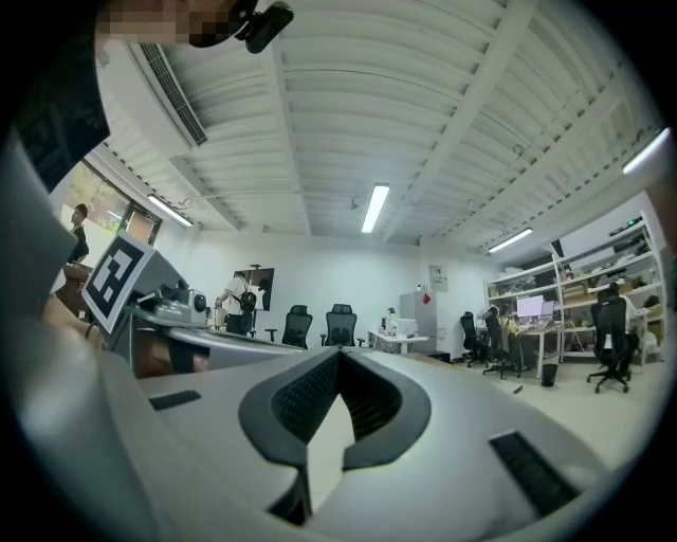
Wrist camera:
I'm checking: the spot at column 321, row 322 further than 22 ft from the camera? Return a boolean.
=> false
Say the depth of the spot at column 317, row 222. Report lengths in feet.
=> 11 ft
Looking at this photo, what's the depth of the spot at column 436, row 228 in feet?
=> 10 ft
Compared with the spot at column 346, row 278, is the spot at column 351, row 325 closer to the camera? Return a boolean.
=> true
In this picture, how far from the camera is the spot at column 306, row 168 in feet?
=> 6 ft
What's the distance to the spot at column 485, row 307 from the camera position in feet?
=> 7 ft
